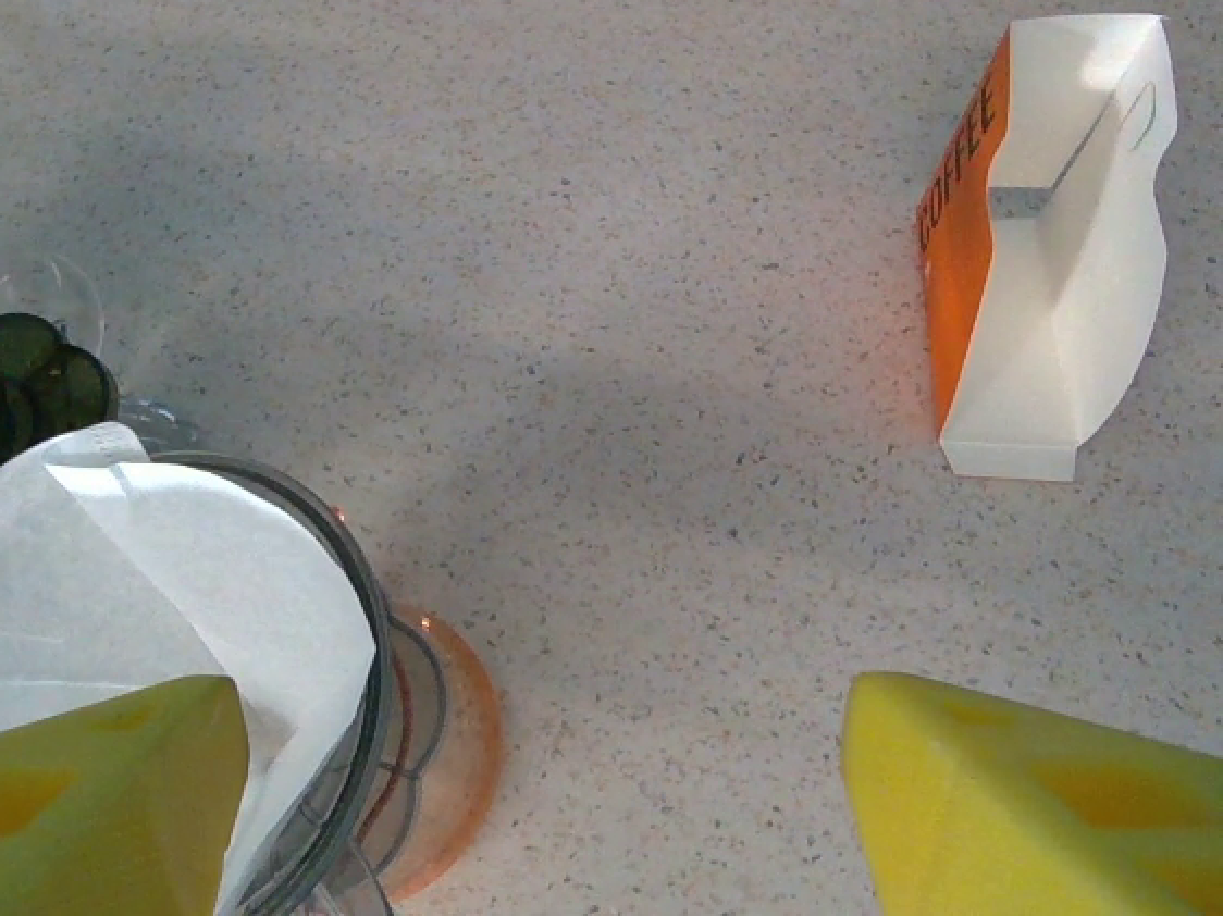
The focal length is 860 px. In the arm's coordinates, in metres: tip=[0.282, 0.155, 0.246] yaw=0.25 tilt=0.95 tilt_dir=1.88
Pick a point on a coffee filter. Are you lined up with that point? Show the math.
Coffee filter: at (114, 590)
Where the gripper would land, going straight down: (603, 809)
Gap right in the image ≈ -0.107 m
Gap up in the image ≈ 0.041 m
Image right, in the arm's axes = (cos(yaw), sin(yaw)) = (cos(0.25), sin(0.25)) = (0.969, 0.247)
Image up, in the arm's axes = (-sin(yaw), cos(yaw)) = (-0.247, 0.969)
Move = gap right × image right + gap up × image up = -0.107 × (0.969, 0.247) + 0.041 × (-0.247, 0.969) = (-0.114, 0.013) m
Goal = tip + move = (0.282, 0.155) + (-0.114, 0.013) = (0.168, 0.168) m
Distance to move = √((-0.114)² + 0.013²) = 0.115 m
Lined up (within 0.02 m)? 0.115 ≥ 0.02, so no
